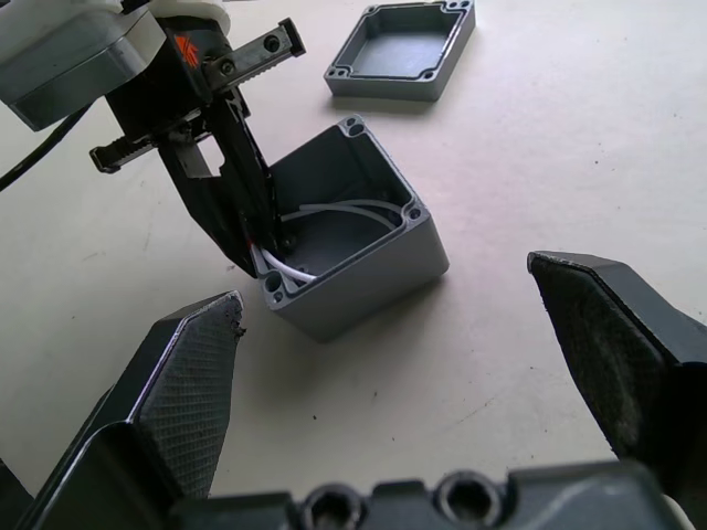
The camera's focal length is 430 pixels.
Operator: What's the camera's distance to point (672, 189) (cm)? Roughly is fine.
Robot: 18 cm
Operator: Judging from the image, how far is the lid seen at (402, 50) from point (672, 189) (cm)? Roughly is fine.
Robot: 18 cm
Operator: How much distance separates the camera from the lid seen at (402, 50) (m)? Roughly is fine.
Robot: 0.28 m
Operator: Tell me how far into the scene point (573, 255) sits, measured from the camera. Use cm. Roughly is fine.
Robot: 9 cm
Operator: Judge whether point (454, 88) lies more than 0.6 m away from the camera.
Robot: No
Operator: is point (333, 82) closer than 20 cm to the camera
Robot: No
